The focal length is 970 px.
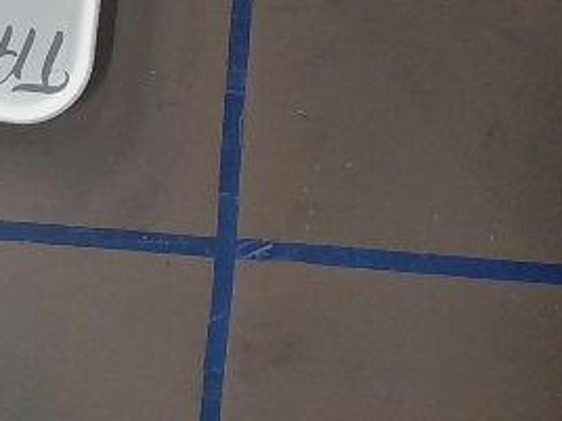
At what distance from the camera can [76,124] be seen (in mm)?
467

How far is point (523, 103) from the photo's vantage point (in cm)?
48.7

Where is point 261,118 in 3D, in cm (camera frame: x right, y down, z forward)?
(-1.0, -4.5, 47.6)

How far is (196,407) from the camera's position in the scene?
48.6cm

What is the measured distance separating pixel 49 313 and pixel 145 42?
142 mm

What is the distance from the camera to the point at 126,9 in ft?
1.522

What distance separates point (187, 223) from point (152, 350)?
66 mm

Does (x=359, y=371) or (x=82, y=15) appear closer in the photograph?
(x=82, y=15)

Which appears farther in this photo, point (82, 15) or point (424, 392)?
point (424, 392)

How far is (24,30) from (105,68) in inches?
1.75

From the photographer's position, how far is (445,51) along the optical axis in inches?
18.94

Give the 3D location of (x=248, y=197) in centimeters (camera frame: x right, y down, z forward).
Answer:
(-1.6, -0.6, 47.9)

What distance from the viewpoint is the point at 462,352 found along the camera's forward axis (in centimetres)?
49.6

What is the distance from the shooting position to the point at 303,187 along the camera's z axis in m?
0.481

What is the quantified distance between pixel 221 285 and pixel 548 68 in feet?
0.626

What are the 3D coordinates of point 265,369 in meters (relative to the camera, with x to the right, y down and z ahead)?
(-0.008, 0.078, 0.488)

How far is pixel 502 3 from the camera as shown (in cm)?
48.1

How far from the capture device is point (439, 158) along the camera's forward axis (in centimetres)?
48.6

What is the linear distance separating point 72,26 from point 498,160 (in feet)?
0.713

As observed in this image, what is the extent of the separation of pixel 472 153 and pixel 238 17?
132 millimetres
